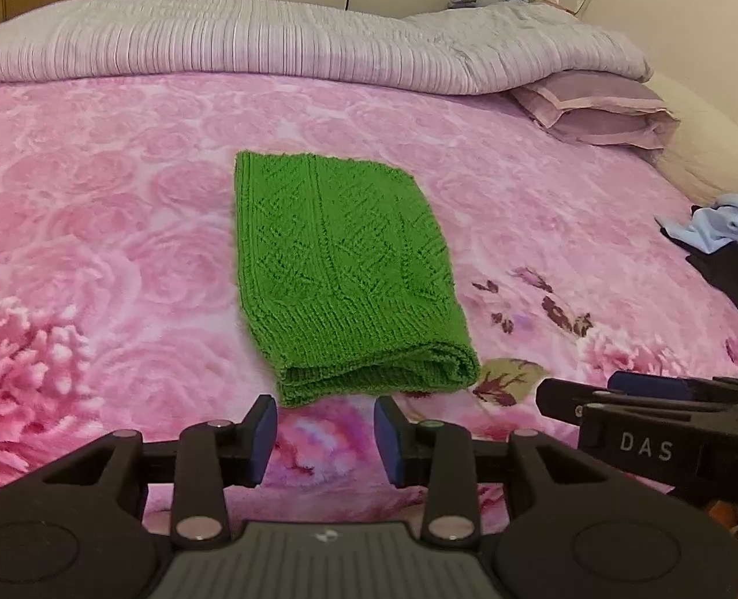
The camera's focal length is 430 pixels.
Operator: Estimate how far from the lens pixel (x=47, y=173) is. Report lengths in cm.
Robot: 42.6 centimeters
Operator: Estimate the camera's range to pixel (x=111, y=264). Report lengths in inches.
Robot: 13.4 inches
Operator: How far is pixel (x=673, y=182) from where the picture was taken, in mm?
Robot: 957 millimeters
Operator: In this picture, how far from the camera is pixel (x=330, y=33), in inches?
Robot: 32.3 inches
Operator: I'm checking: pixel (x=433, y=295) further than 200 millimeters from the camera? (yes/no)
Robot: yes
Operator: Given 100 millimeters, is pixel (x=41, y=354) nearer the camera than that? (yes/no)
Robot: no
